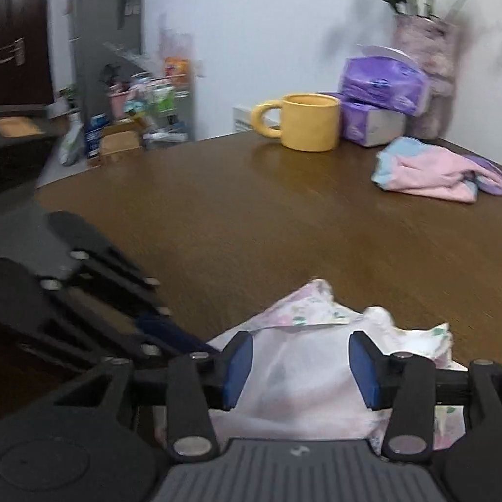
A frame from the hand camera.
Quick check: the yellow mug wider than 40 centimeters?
No.
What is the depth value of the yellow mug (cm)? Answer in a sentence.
Measured from the camera, the yellow mug is 53 centimeters away.
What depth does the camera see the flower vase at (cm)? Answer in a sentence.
The flower vase lies at roughly 55 centimeters from the camera.
